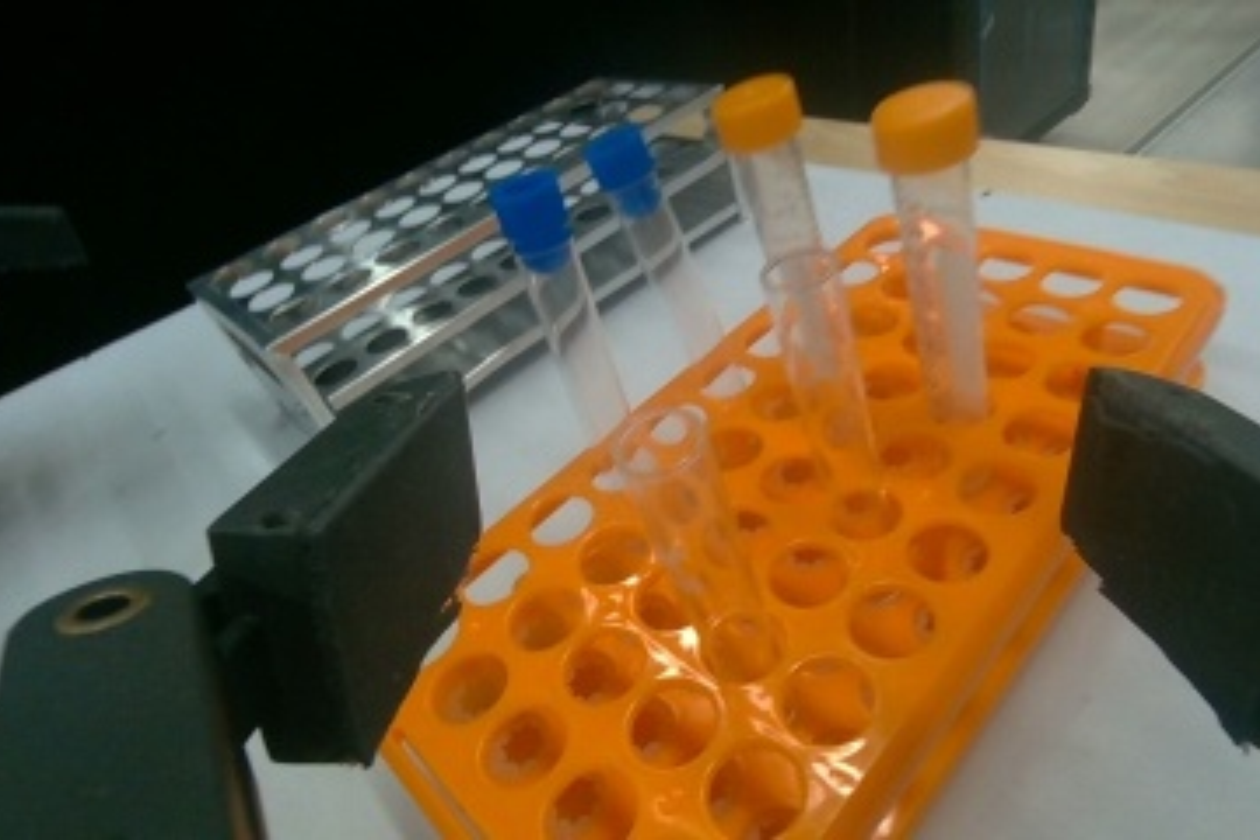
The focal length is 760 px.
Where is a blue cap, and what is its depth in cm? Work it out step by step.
Pixel: (617, 152)
Edge pixels: (606, 129), (647, 211)
Size in the image = √((647 − 606)² + (211 − 129)²) = 92 px
True size ≈ 2.2 cm
Distance from the camera = focal length × true size ÷ size in the image = 760 × 2.2 ÷ 92 = 18.2 cm
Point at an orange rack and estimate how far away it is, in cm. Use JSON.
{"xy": [572, 733], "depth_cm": 15.7}
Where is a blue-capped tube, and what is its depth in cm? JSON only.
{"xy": [530, 204], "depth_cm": 16.6}
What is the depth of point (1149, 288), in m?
0.228
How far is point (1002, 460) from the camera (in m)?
0.187
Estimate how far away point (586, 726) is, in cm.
15.7
